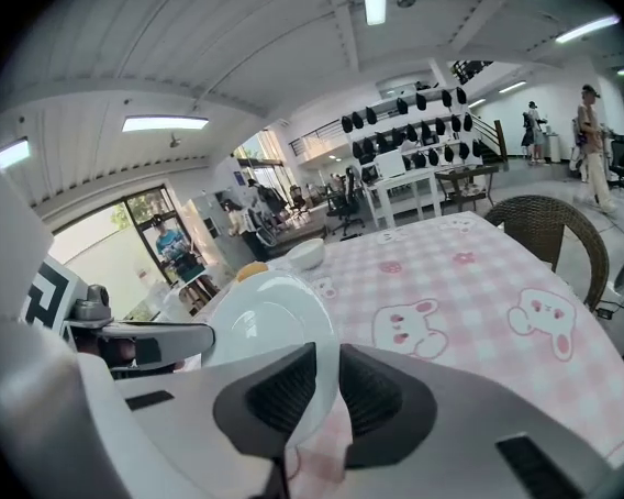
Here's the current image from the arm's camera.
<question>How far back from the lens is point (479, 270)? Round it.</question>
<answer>Roughly 0.16 m from the viewpoint.</answer>
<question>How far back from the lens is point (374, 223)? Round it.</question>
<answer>Roughly 2.85 m from the viewpoint.</answer>
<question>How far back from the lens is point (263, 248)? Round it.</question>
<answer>Roughly 3.40 m from the viewpoint.</answer>
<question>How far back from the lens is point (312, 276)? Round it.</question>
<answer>Roughly 0.37 m from the viewpoint.</answer>
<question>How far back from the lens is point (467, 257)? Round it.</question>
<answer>Roughly 0.20 m from the viewpoint.</answer>
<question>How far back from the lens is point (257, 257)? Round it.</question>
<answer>Roughly 3.36 m from the viewpoint.</answer>
